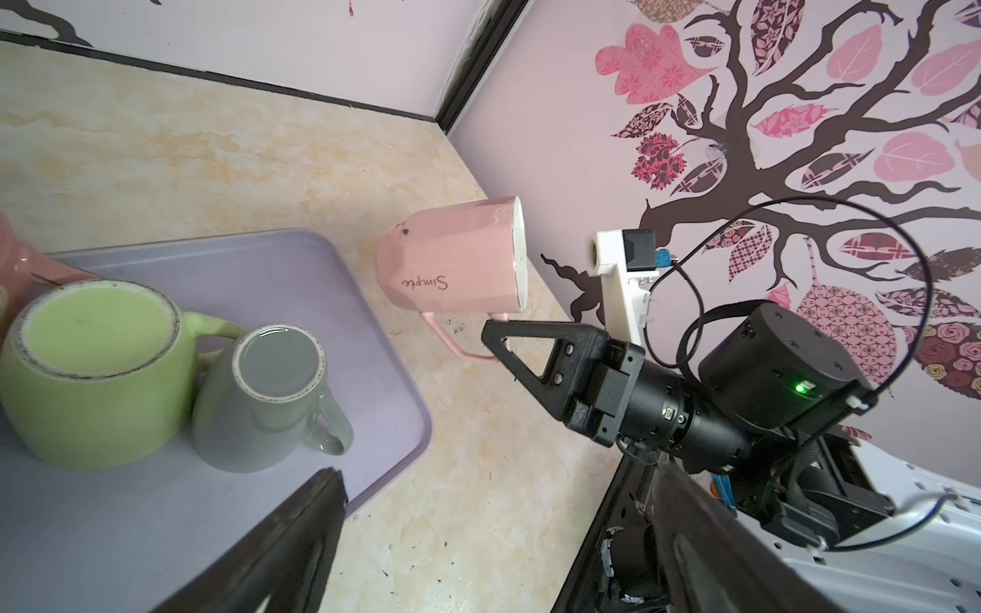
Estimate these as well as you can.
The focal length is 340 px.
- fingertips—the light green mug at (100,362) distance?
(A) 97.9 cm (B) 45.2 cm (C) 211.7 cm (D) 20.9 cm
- D
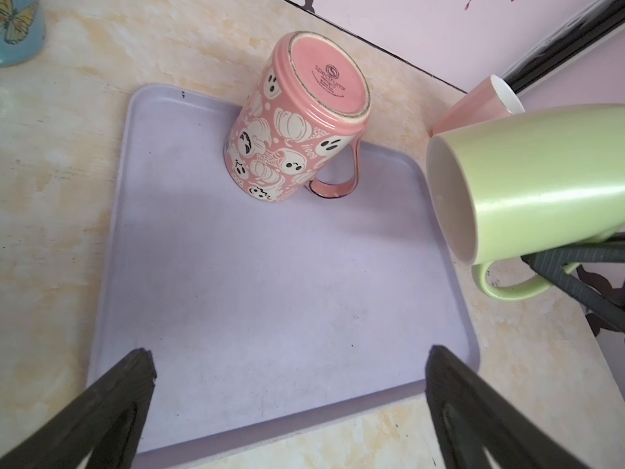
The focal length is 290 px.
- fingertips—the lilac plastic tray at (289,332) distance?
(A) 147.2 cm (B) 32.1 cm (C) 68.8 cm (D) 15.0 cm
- D
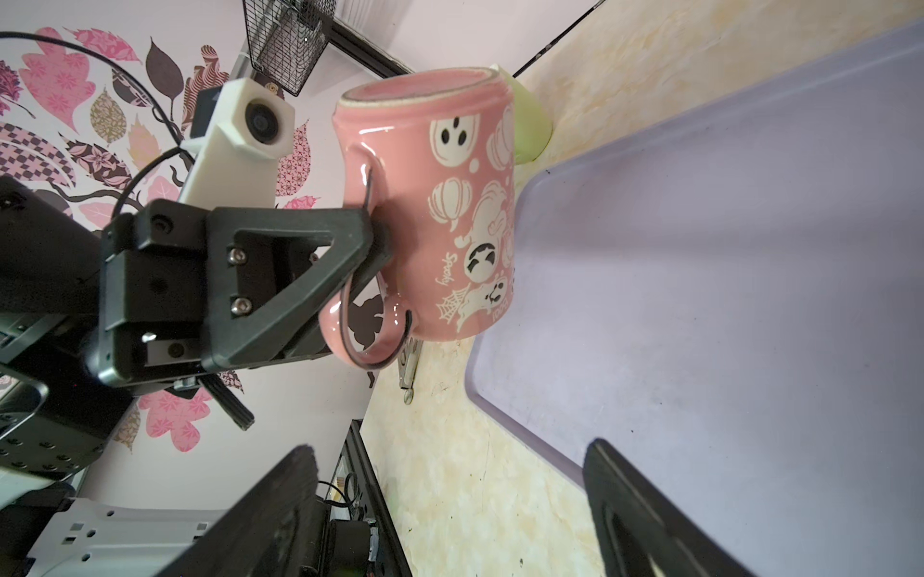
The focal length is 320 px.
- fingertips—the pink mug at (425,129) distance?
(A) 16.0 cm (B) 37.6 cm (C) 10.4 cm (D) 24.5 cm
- C
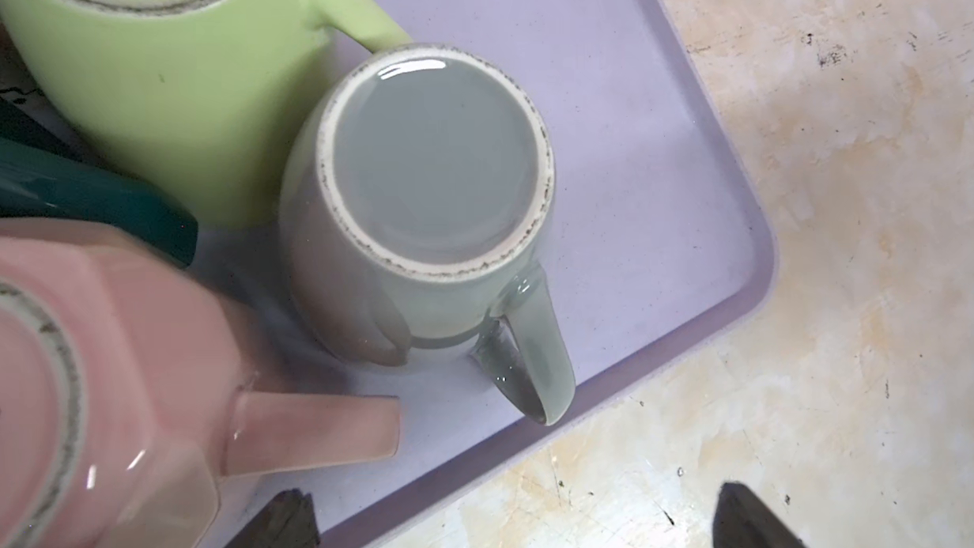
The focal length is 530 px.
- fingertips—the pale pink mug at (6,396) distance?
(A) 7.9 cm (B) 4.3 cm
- A
